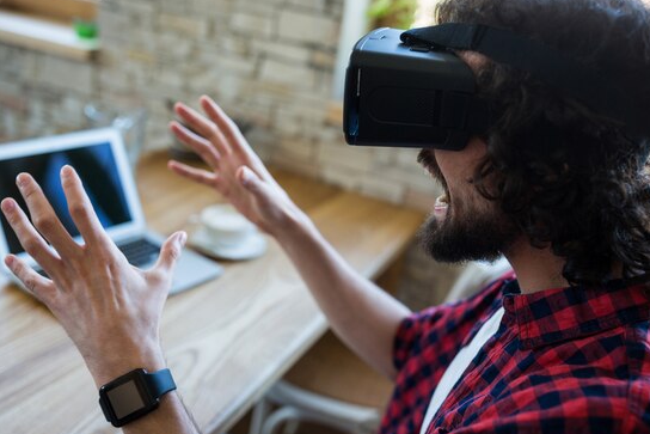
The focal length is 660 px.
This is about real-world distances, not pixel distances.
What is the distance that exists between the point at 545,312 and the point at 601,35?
346mm

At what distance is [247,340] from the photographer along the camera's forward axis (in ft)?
3.98

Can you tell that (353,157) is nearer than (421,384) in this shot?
No

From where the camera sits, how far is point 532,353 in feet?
2.70

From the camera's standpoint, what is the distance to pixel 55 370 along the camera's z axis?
41.4 inches

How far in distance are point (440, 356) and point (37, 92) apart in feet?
7.14

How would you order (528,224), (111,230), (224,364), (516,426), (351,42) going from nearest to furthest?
(516,426), (528,224), (224,364), (111,230), (351,42)

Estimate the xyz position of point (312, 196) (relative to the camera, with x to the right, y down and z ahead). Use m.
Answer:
(-0.04, -0.06, 2.00)

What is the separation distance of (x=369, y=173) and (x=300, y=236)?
0.88m

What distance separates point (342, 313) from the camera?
4.10 feet

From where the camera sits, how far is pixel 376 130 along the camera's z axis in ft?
2.90

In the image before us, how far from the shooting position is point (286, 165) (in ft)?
7.13

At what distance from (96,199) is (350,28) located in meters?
1.02

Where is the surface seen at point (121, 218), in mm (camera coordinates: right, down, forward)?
(-443, 3, 1434)

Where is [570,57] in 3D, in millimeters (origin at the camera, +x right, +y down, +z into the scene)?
(291, -188, 777)

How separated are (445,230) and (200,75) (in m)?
1.52

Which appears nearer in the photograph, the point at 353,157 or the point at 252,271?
the point at 252,271

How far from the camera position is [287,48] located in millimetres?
2065

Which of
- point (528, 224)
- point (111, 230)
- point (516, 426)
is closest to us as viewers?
point (516, 426)

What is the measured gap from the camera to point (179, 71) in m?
2.28

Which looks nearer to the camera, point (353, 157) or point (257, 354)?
point (257, 354)

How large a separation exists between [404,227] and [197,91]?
2.95ft

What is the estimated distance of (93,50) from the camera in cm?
243
